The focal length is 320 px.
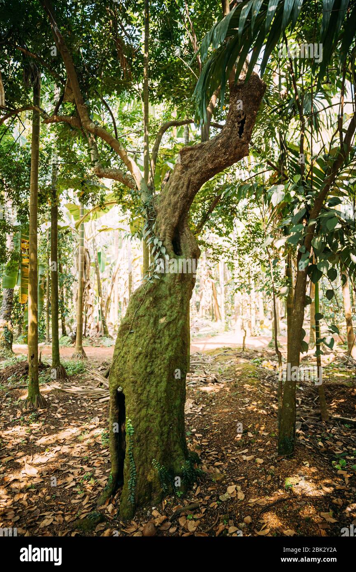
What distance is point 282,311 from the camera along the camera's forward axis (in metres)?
21.7

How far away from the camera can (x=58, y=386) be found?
268 inches

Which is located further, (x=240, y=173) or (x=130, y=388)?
(x=240, y=173)

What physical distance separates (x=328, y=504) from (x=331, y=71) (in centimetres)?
536

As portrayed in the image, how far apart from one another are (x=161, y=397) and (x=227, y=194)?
7.76 feet

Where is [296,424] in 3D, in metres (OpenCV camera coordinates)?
(1.60, 1.87, 4.40)

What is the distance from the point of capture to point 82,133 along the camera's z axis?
5.24 metres

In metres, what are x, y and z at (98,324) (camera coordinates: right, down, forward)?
(-4.02, 1.94, 16.44)

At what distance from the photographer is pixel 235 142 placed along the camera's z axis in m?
3.42

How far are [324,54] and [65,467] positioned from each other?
5.05m

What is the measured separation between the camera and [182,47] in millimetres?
5820

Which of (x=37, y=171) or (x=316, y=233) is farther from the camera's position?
(x=37, y=171)

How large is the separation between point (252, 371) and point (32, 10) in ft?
24.1

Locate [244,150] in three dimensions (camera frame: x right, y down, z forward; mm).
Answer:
(718, -1456, 3480)

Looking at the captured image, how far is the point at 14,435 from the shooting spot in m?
5.03

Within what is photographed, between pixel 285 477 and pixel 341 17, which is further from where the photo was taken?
pixel 285 477

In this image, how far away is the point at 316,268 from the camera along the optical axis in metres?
3.19

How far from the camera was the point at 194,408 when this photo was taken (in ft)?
18.0

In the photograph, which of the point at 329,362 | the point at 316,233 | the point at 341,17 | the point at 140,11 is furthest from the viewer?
the point at 329,362

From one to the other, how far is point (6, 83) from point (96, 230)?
10.1 m

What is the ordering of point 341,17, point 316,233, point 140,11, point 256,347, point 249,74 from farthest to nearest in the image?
1. point 256,347
2. point 140,11
3. point 316,233
4. point 249,74
5. point 341,17

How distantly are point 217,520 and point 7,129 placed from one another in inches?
275
